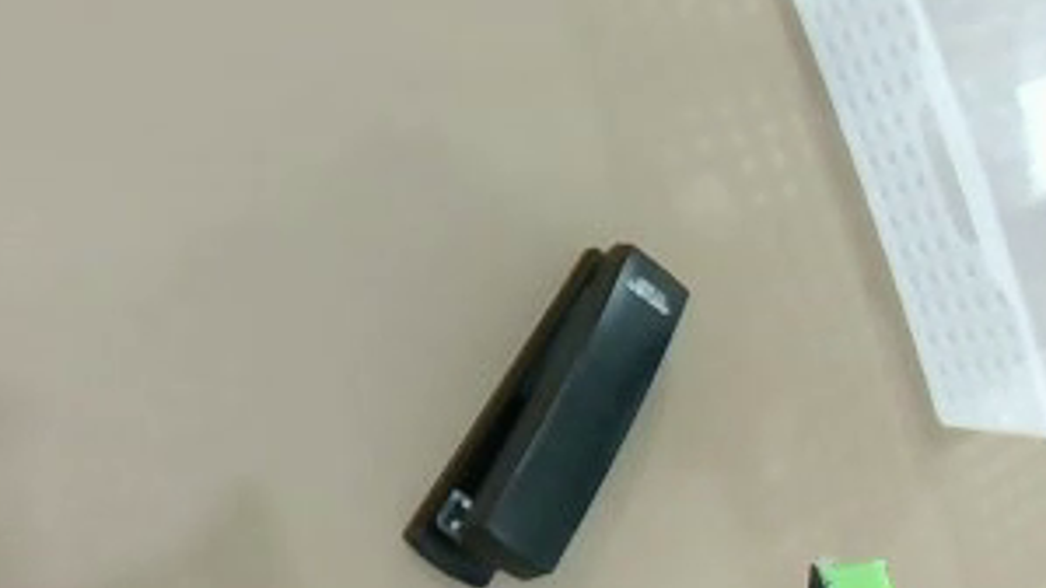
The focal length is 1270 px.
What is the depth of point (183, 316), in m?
0.399
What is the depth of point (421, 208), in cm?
42.3
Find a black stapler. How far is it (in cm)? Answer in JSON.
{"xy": [519, 484], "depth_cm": 36.9}
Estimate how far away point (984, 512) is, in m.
0.467
